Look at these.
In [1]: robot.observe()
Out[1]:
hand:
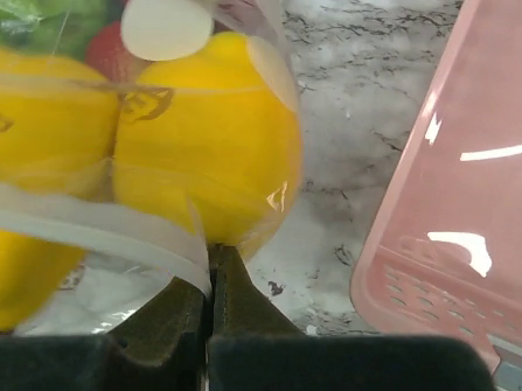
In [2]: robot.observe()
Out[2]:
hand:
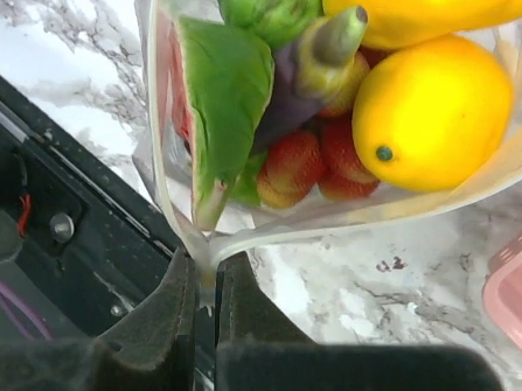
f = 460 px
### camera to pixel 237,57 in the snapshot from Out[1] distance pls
Roughly 0.14m from the viewpoint.

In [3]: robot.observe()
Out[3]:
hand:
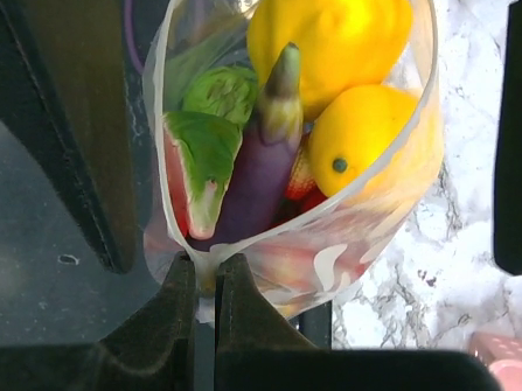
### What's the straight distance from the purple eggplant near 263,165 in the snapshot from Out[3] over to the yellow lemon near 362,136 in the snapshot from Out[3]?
About 0.05m.

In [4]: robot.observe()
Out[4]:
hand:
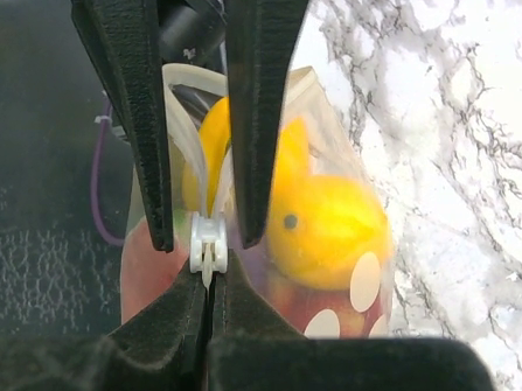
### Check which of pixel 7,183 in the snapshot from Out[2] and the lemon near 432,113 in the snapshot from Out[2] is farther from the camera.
Pixel 7,183 in the snapshot from Out[2] is the farther one.

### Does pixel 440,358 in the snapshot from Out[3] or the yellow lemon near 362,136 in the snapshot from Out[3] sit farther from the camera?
That's the yellow lemon near 362,136 in the snapshot from Out[3].

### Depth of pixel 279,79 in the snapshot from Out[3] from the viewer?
Roughly 0.18m from the viewpoint.

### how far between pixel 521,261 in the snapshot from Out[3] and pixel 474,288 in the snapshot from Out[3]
That's roughly 0.37m.

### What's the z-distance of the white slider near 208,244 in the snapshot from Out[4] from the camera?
Estimated at 0.13m.

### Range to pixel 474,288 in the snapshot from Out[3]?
Maybe 0.44m.

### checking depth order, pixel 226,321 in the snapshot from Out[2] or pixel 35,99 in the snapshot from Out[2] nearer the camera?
Looks like pixel 226,321 in the snapshot from Out[2].

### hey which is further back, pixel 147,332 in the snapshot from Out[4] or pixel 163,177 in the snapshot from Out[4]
Pixel 163,177 in the snapshot from Out[4] is the farther one.

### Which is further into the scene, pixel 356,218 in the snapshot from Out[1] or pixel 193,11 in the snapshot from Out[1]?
Pixel 356,218 in the snapshot from Out[1] is the farther one.

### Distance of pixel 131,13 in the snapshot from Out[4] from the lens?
I'd say 0.08m.

